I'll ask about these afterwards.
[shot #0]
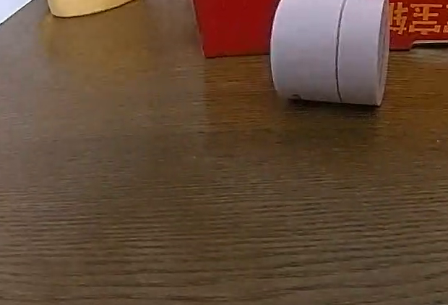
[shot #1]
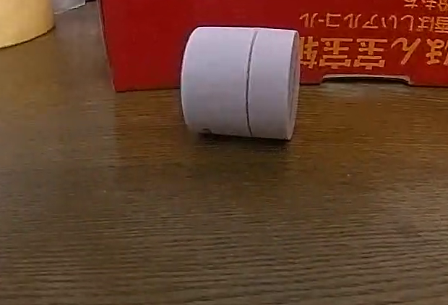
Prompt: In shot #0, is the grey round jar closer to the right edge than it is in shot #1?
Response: Yes

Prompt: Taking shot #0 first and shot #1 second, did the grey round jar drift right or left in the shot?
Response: Left

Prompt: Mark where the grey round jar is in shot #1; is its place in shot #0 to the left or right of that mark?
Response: Right

